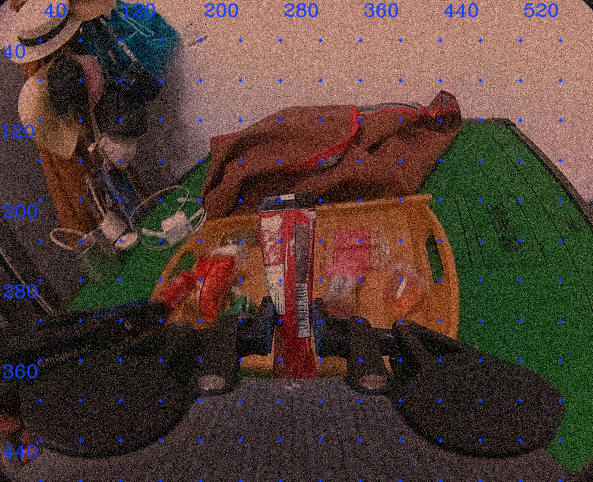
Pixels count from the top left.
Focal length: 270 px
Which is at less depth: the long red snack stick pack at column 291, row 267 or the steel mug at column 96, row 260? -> the long red snack stick pack
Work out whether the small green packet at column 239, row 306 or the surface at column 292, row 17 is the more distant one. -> the surface at column 292, row 17
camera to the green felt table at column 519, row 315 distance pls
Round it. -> 20 cm
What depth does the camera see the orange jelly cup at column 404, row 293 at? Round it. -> 24 cm
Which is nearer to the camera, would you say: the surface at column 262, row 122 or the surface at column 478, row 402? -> the surface at column 478, row 402
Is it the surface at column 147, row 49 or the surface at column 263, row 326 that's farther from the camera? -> the surface at column 147, row 49
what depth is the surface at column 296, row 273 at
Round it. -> 14 cm
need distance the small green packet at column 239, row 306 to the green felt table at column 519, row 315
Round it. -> 30 cm
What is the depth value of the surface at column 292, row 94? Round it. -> 77 cm
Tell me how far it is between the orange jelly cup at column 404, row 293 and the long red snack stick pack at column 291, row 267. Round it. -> 14 cm
